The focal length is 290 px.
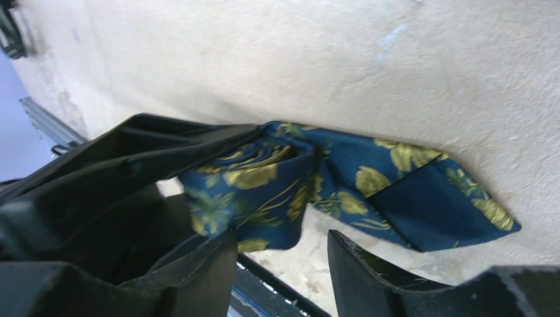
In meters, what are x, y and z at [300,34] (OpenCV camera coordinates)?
(0.008, -0.065, 0.145)

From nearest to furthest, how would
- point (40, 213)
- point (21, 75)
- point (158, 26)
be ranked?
point (40, 213) → point (158, 26) → point (21, 75)

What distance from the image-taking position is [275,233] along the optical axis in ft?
0.514

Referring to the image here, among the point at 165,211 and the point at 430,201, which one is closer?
the point at 430,201

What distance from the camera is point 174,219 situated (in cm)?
17.2

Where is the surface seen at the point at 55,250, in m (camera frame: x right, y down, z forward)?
(-0.090, 0.034, 0.110)

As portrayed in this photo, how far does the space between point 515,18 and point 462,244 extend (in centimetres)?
10.2

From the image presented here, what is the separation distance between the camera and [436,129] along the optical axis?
0.127 meters

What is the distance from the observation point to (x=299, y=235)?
167mm

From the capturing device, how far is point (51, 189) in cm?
10.8

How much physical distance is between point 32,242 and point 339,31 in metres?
0.152

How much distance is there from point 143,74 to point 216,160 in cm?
15.9

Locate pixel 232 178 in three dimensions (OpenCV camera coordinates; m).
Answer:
(-0.025, 0.008, 0.137)

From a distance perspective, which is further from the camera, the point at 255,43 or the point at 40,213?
the point at 255,43

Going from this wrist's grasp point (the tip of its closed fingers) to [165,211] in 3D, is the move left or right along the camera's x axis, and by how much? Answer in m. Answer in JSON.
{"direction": "left", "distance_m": 0.072}

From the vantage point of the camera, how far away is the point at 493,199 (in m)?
0.126

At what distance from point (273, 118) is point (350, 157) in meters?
0.059

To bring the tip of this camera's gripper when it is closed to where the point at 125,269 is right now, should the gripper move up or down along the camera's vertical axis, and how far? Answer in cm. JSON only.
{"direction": "down", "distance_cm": 2.0}

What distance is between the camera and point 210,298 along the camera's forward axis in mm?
100

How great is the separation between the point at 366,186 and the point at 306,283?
145 mm

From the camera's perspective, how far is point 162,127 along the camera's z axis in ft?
0.583

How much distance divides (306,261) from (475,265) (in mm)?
129

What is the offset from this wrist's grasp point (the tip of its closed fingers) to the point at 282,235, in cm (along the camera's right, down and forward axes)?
(0.1, 0.4, 1.2)

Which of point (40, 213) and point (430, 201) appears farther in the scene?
point (430, 201)

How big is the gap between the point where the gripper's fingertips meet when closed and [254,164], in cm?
3.8

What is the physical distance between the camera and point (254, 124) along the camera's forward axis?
0.589 ft

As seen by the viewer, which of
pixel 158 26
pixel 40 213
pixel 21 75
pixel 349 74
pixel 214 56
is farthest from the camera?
pixel 21 75
